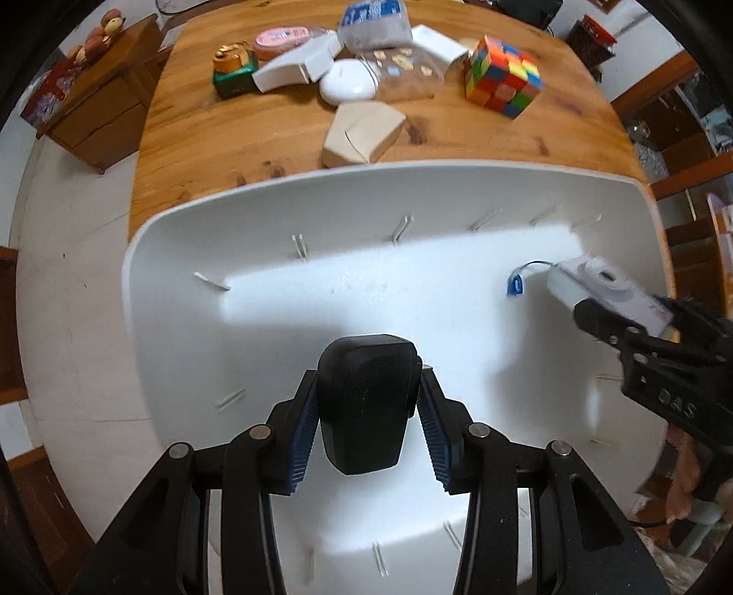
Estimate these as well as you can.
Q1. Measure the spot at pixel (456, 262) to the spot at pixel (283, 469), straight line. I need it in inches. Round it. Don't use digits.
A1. six inches

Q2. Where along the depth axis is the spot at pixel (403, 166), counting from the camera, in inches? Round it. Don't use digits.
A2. four inches

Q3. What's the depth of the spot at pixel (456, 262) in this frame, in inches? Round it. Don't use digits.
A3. seven inches

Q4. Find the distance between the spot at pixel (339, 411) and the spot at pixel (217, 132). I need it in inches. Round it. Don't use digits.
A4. eight inches

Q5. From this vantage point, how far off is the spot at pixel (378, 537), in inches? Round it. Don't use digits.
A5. six inches

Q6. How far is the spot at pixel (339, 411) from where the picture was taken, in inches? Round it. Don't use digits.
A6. four inches

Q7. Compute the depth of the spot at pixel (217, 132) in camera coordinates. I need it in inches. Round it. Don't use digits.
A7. seven inches

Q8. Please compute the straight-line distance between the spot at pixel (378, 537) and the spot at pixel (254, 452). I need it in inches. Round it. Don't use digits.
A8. seven inches

